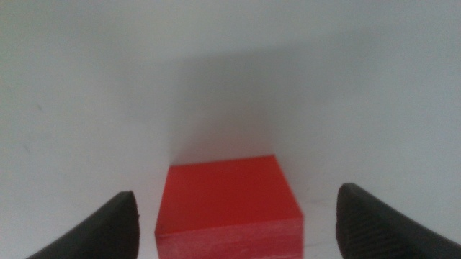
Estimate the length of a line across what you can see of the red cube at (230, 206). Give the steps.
Real size ≈ 4.9 cm
Edge pixels: (160, 206), (299, 206)
Apparent size = 299 − 160 = 139 px
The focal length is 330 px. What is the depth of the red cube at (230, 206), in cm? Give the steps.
Distance from the camera = focal length × real size ÷ apparent size = 330 × 4.9 ÷ 139 = 11.6 cm
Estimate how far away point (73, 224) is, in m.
0.148
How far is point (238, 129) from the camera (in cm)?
14.8
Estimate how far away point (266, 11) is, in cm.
13.6
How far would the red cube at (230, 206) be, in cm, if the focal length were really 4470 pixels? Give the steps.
Distance from the camera = focal length × real size ÷ apparent size = 4470 × 4.9 ÷ 139 = 157.6 cm
